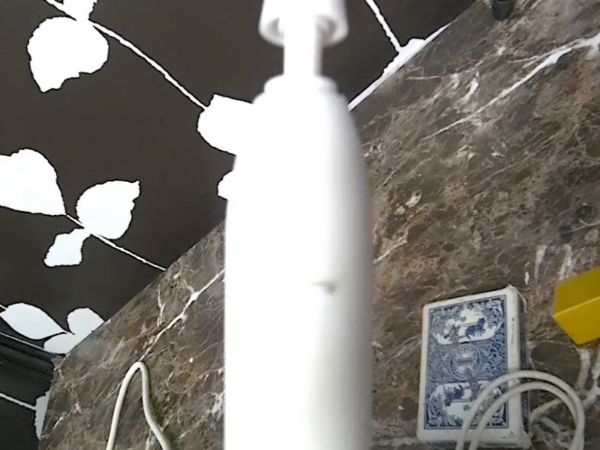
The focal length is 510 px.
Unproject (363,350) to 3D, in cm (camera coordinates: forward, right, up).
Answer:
(6.8, 0.8, -1.6)

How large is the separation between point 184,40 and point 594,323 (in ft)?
1.49

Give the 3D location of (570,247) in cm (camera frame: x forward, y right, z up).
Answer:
(33.5, 17.5, -1.5)

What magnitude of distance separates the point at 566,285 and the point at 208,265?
0.43 m

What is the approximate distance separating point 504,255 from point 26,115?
0.52 m

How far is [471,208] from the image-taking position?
40.7 cm

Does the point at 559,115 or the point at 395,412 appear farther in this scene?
the point at 559,115

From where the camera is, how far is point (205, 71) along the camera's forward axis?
0.58 meters

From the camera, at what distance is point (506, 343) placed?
314 mm

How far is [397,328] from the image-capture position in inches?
15.71

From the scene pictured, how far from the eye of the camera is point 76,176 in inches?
25.31

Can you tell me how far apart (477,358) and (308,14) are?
0.29m

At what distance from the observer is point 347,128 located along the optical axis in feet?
0.23

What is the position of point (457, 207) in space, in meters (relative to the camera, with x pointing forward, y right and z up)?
(0.416, 0.126, 0.011)

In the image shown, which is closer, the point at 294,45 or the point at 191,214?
the point at 294,45

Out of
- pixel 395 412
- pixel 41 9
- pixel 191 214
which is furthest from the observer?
pixel 191 214

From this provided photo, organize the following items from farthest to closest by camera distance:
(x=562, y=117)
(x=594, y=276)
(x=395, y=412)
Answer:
1. (x=562, y=117)
2. (x=395, y=412)
3. (x=594, y=276)

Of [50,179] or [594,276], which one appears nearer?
[594,276]

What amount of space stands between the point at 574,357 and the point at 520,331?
0.105 feet

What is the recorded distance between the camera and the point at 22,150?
61.0 cm

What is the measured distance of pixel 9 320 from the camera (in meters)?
0.79

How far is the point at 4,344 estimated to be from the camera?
0.82 metres
